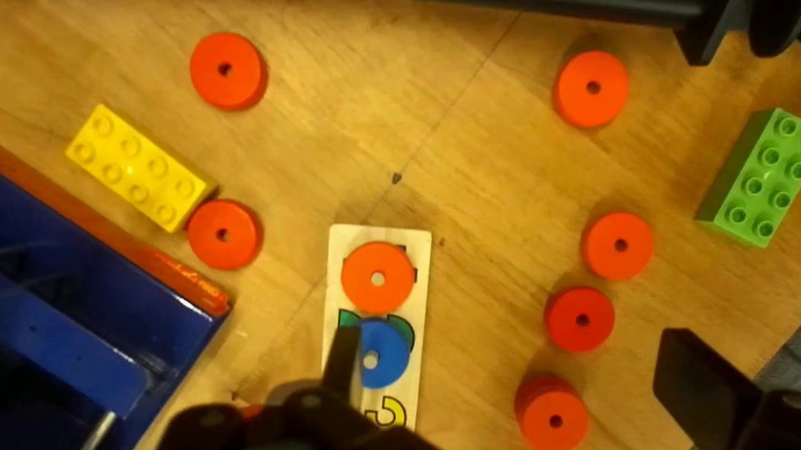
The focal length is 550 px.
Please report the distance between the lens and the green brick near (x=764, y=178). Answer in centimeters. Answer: 27.6 centimeters.
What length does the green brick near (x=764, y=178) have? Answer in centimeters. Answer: 6.3 centimeters.
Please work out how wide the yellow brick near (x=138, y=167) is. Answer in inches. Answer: 1.2 inches.
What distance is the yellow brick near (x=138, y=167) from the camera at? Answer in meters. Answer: 0.270 meters.
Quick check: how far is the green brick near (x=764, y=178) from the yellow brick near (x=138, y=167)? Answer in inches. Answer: 12.2 inches.
